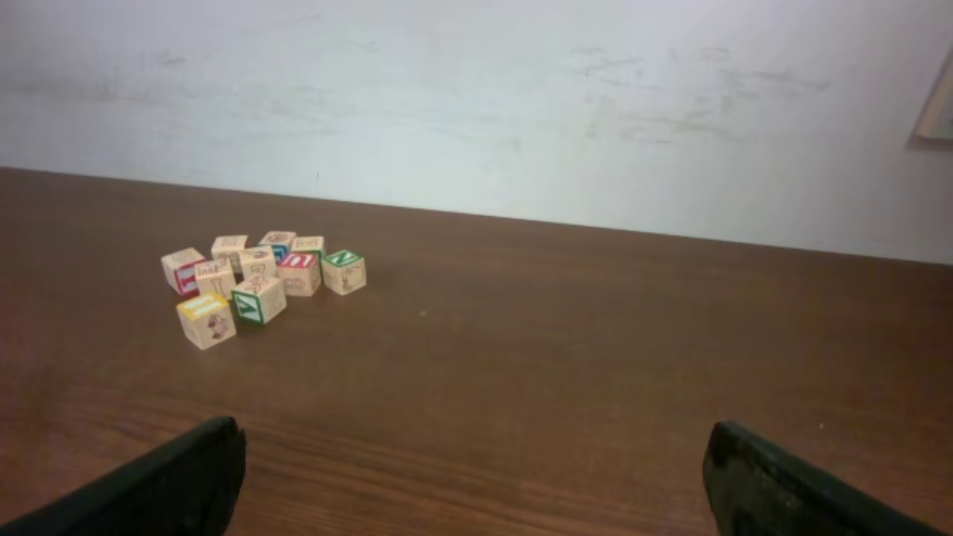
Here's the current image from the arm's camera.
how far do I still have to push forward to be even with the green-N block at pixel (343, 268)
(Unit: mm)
337
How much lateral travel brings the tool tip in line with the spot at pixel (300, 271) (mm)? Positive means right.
-161
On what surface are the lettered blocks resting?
The blocks are resting on a dark brown surface in front of a pale wall.
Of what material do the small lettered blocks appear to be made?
Light-coloured wood
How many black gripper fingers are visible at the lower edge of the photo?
Two black gripper fingers are visible.
